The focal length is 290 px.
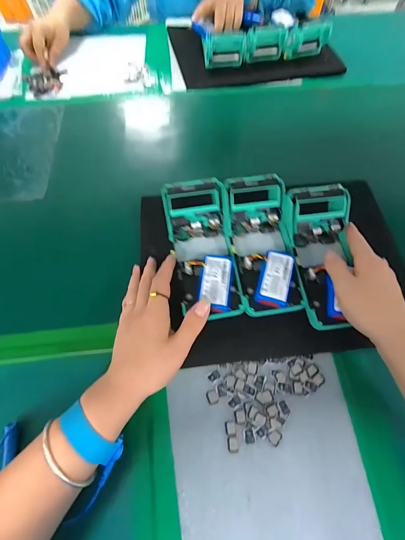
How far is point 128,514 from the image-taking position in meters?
0.28

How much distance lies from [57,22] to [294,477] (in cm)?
89.5

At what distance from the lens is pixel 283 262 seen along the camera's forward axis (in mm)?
336

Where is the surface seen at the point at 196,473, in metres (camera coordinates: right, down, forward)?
(-0.006, 0.208, 0.290)

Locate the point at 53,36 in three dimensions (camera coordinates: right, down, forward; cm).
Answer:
(-31.2, -49.0, 62.0)

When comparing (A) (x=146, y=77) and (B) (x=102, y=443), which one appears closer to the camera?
(B) (x=102, y=443)

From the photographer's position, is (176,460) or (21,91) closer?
(176,460)

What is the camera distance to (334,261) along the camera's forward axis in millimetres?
318

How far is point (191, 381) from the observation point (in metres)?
0.33

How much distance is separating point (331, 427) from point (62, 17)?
888 millimetres

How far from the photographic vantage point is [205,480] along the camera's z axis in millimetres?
287

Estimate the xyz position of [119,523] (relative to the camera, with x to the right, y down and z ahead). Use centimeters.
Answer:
(-7.9, 24.2, 27.3)

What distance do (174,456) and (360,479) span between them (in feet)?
0.63

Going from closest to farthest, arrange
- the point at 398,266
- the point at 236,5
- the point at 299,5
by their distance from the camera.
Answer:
the point at 398,266 < the point at 236,5 < the point at 299,5

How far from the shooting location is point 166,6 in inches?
28.15

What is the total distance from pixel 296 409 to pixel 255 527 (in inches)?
4.49

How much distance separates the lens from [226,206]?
36.1 centimetres

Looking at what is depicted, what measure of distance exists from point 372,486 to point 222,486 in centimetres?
15.1

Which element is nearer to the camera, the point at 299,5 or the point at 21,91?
the point at 21,91

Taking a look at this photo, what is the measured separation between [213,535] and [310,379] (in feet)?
0.59

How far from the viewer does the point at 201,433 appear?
12.06 inches

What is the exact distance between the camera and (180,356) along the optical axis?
0.929 feet

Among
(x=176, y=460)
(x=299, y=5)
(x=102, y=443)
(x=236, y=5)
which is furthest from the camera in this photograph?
(x=299, y=5)
